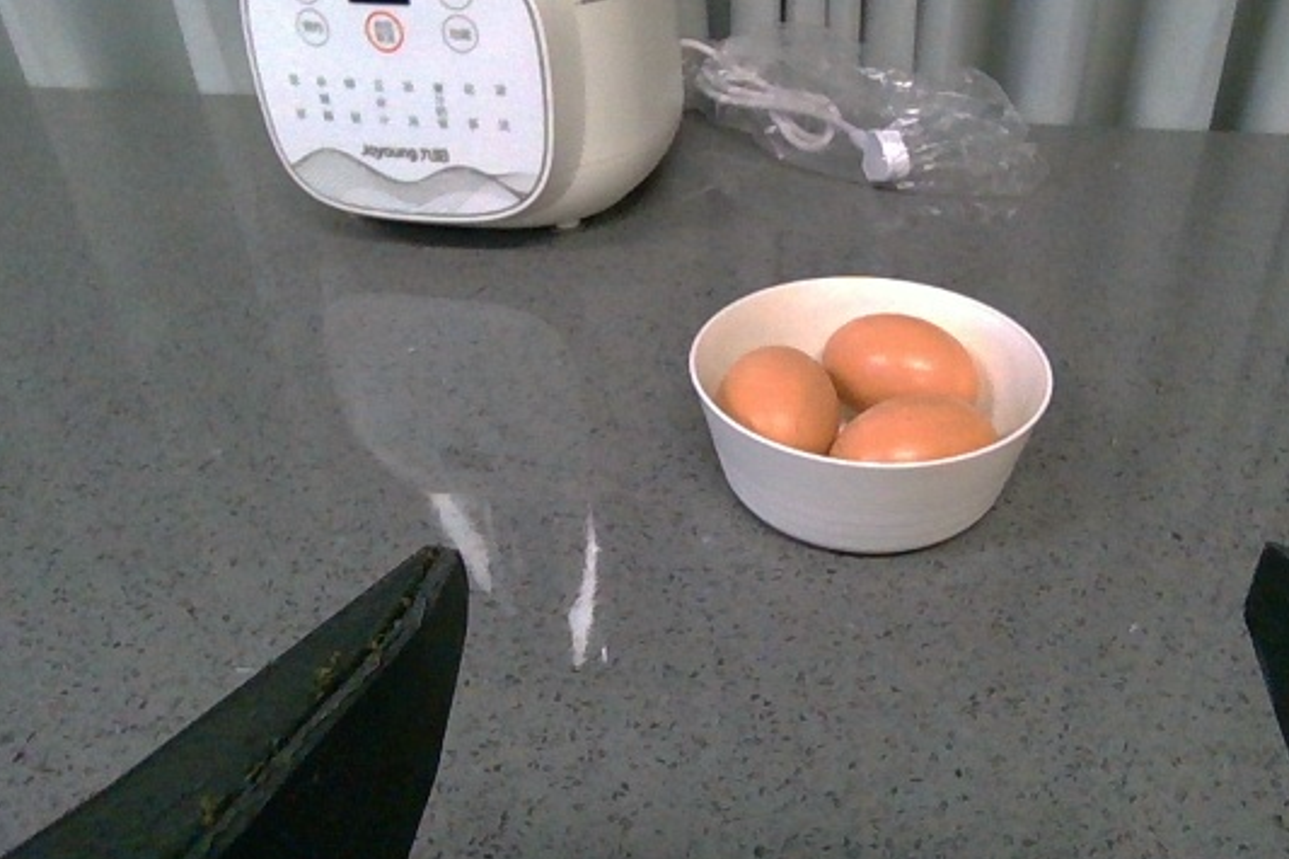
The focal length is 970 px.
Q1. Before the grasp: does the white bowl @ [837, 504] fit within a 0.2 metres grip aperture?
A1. yes

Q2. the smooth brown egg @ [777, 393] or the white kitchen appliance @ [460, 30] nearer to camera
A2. Looks like the smooth brown egg.

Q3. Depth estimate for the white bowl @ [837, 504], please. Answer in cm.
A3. I'd say 28.5 centimetres.

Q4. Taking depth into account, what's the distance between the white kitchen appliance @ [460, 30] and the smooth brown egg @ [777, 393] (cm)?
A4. Just about 24.4 centimetres.

